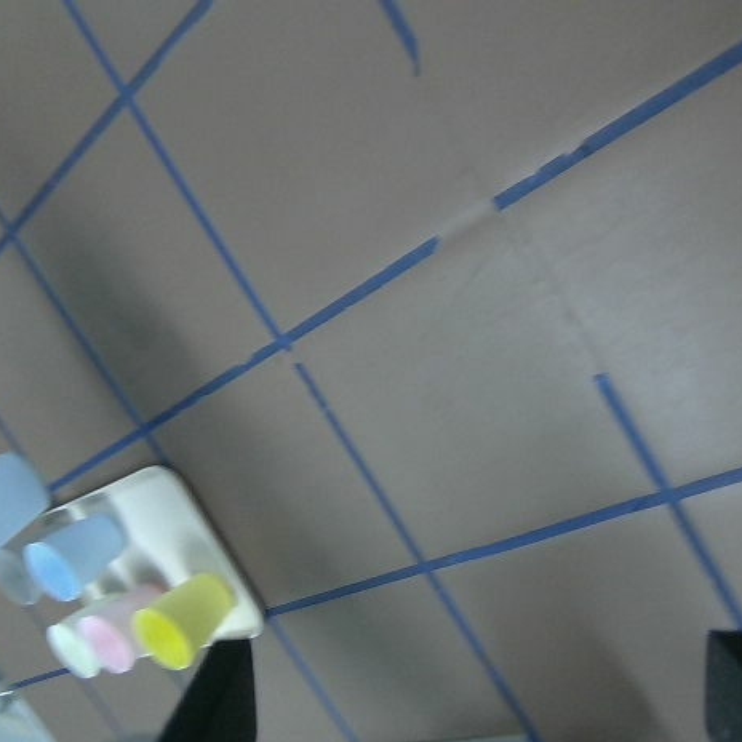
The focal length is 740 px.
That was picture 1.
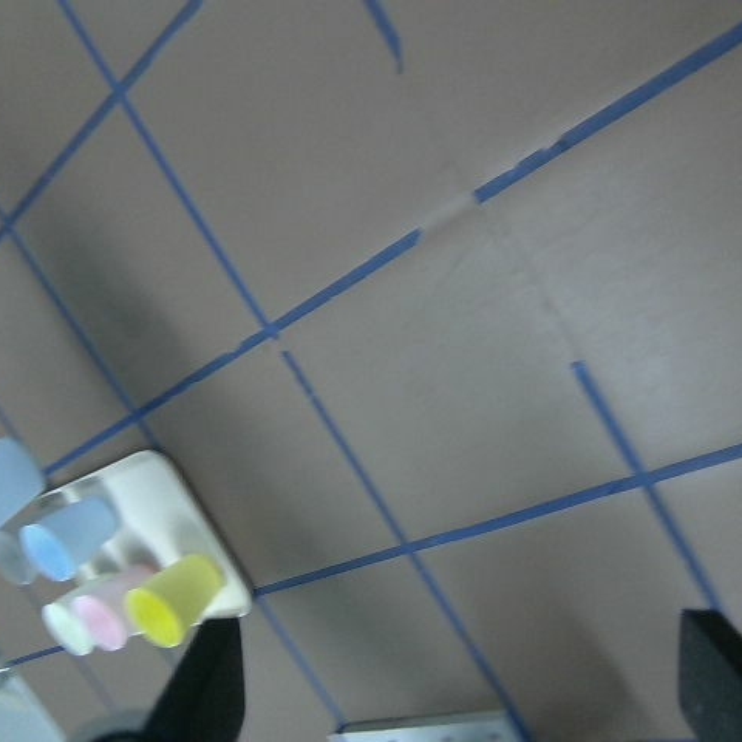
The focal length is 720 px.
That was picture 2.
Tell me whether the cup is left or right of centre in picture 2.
Left.
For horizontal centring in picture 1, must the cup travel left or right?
Right.
